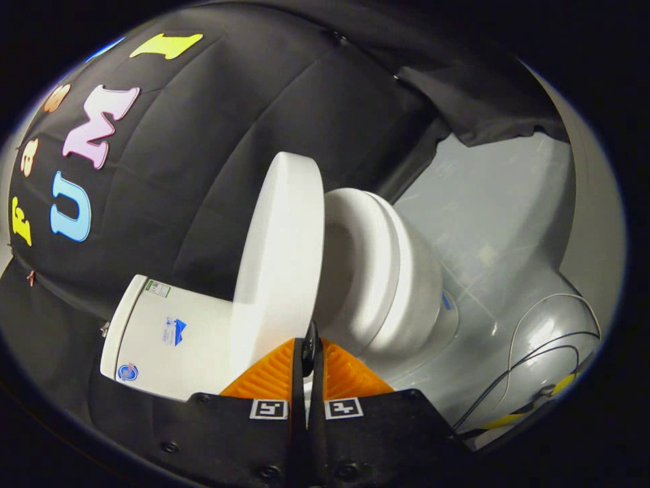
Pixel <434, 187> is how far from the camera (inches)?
The camera is separated from pixel <434, 187> by 31.5 inches.
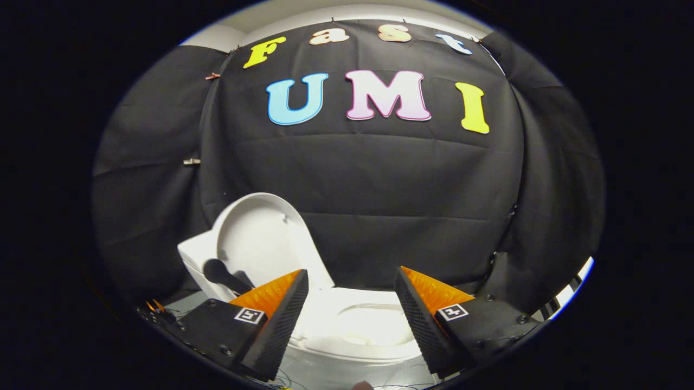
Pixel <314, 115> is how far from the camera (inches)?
The camera is separated from pixel <314, 115> by 28.8 inches.
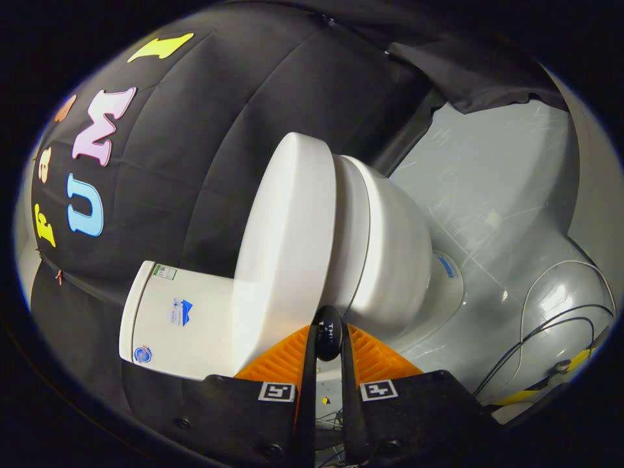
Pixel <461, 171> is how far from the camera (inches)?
The camera is separated from pixel <461, 171> by 21.1 inches.
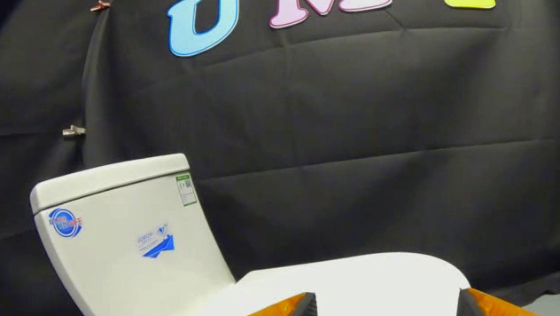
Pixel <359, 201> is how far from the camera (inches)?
The camera is separated from pixel <359, 201> by 32.0 inches.
